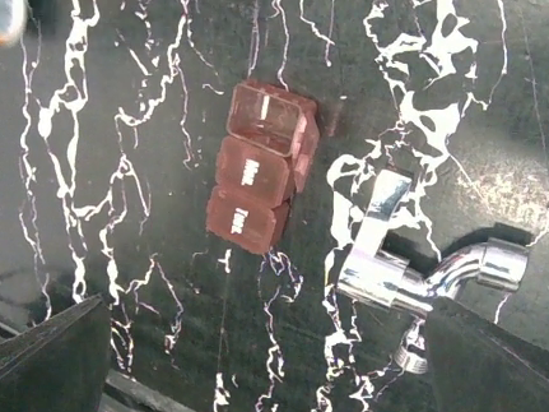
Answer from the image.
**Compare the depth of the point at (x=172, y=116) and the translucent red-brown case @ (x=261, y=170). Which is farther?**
The point at (x=172, y=116)

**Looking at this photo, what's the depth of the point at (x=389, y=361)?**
306 mm

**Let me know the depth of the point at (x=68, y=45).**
348 mm

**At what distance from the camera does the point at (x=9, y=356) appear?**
97 mm

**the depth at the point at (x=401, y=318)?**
295 mm

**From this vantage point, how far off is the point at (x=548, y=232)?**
247 mm

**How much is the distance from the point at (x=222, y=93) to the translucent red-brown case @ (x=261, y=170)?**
55 mm

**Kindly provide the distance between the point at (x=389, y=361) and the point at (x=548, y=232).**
112 mm

